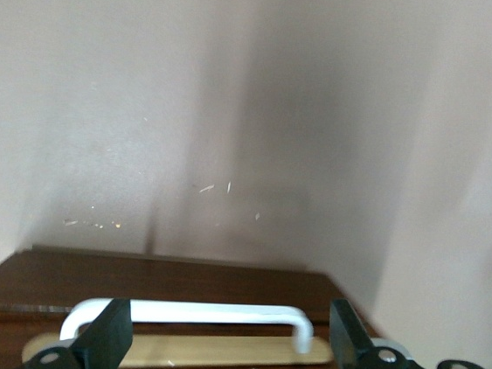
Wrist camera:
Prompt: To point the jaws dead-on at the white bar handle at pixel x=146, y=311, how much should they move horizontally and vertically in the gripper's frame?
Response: left: 2.2 inches, down: 1.0 inches

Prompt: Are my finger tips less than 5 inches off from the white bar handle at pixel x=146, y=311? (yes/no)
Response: yes

